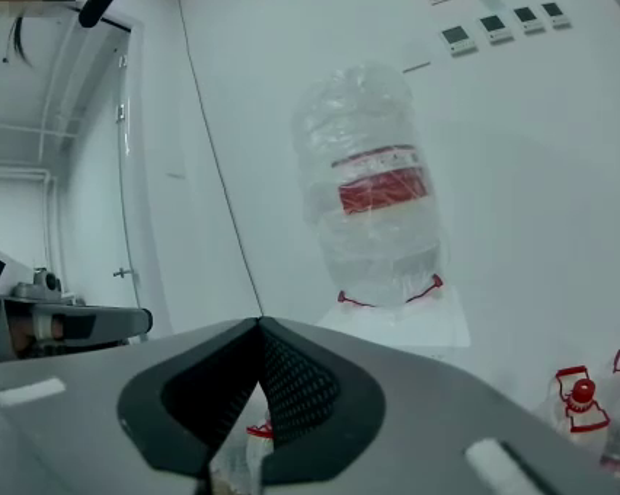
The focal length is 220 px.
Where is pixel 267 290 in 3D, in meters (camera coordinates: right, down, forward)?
(-0.152, 0.158, 0.793)

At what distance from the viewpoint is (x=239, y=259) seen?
82.3cm

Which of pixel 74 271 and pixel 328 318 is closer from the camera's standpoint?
pixel 328 318

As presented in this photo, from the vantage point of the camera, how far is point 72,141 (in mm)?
1965

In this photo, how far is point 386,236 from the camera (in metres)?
0.374

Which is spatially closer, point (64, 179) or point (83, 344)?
point (83, 344)

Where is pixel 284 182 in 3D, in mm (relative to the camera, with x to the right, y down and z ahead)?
(-81, -213, 703)

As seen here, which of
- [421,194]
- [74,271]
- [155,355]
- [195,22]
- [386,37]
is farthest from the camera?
[74,271]

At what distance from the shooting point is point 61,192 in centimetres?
221.7

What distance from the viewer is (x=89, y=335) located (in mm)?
118

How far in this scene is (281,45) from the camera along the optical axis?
0.611m

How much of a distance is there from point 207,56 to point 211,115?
0.360m

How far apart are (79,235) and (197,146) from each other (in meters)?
2.818

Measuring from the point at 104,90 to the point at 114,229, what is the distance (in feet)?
5.910

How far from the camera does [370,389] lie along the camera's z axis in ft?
0.204

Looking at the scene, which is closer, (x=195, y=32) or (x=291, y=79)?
(x=291, y=79)

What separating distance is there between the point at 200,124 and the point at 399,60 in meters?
0.833

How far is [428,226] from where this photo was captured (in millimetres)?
393

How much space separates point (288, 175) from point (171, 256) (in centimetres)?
58.2

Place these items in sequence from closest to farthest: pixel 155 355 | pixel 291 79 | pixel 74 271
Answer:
pixel 155 355, pixel 291 79, pixel 74 271

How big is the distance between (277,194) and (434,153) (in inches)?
19.21

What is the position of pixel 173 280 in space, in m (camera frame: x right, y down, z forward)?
(-0.543, 0.150, 0.791)

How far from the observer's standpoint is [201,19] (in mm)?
720
